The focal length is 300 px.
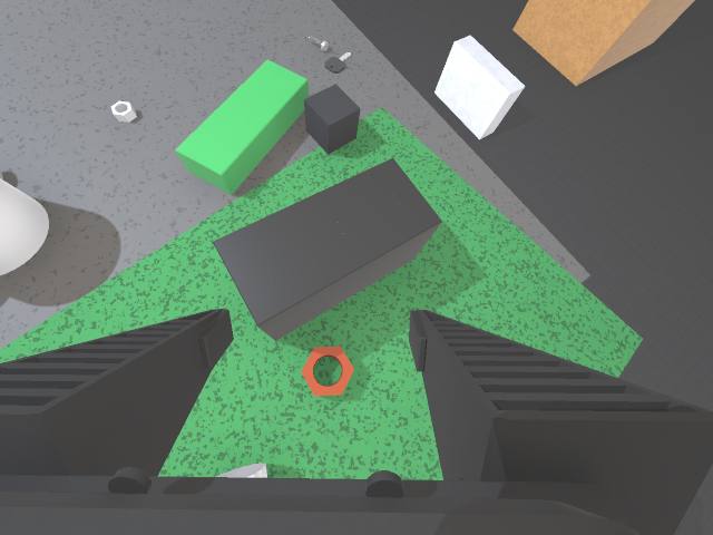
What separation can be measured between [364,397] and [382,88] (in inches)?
14.92

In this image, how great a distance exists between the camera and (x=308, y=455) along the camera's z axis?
0.246 meters

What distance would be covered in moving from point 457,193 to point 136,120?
0.377 metres

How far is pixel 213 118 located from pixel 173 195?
0.295 feet

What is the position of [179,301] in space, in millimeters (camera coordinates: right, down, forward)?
(-163, 31, 277)

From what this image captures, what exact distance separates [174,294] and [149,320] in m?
0.029

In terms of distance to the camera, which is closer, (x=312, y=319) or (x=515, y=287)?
(x=312, y=319)

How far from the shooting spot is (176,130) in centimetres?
34.2

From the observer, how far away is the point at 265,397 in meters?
0.257

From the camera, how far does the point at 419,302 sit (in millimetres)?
301

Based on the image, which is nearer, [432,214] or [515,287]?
[432,214]

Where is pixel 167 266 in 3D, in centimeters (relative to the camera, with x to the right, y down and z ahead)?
(-18.0, -0.1, 28.6)

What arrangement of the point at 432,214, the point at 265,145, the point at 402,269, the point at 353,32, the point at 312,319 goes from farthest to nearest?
the point at 353,32, the point at 265,145, the point at 402,269, the point at 312,319, the point at 432,214

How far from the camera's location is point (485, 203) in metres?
0.351

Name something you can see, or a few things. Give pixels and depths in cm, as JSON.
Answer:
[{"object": "nut", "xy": [344, 377], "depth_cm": 25.0}, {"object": "key", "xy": [337, 64], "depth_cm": 40.3}, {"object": "box", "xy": [326, 246], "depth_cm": 22.0}, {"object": "bolt", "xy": [319, 42], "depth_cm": 40.7}, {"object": "block", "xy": [331, 118], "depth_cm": 31.5}]

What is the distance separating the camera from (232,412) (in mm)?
250

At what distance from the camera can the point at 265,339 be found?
0.273 meters

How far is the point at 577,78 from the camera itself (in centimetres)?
185.1
